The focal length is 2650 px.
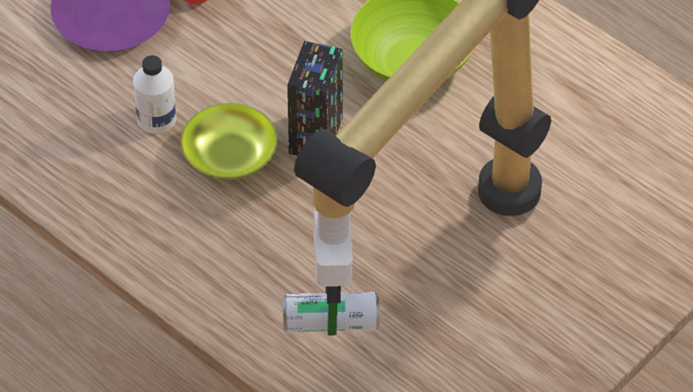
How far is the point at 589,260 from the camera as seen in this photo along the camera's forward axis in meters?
3.96

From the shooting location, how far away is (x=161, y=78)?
403.0 cm

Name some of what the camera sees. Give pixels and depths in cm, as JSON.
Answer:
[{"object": "box", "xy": [315, 93], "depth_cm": 394.8}, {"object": "bottle", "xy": [154, 96], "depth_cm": 403.6}]

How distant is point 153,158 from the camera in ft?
13.37

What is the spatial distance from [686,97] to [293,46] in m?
0.62

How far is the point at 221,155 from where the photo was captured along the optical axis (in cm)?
407.4

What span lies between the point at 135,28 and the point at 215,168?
0.32 meters

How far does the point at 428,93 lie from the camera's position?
138.37 inches

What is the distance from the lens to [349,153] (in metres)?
3.43

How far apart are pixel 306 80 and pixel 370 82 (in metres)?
0.24

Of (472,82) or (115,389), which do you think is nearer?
(472,82)

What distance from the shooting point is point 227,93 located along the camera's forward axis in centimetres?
415.6

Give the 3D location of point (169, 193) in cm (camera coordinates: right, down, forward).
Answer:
(-26.9, -0.3, 403.3)

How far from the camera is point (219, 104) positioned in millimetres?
4095

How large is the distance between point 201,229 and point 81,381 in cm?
73.0

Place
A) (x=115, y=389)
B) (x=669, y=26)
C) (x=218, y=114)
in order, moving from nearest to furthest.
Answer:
(x=218, y=114) → (x=115, y=389) → (x=669, y=26)

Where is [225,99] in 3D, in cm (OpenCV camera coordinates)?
(-18.9, -15.1, 414.9)

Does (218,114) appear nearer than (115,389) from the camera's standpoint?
Yes
